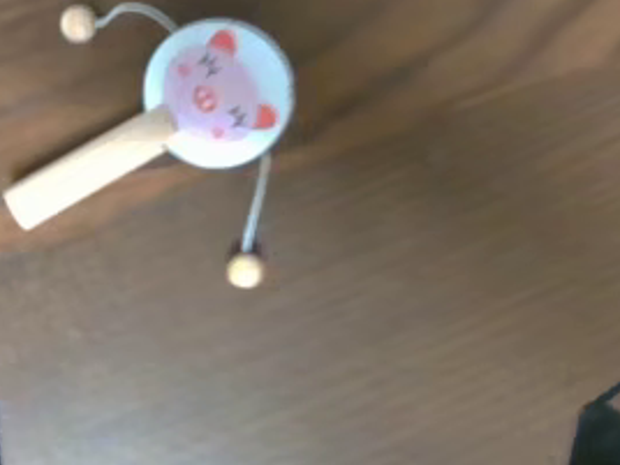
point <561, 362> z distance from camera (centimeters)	27.0
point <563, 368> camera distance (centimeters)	27.0
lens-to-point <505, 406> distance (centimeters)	26.7
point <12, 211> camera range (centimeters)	23.4
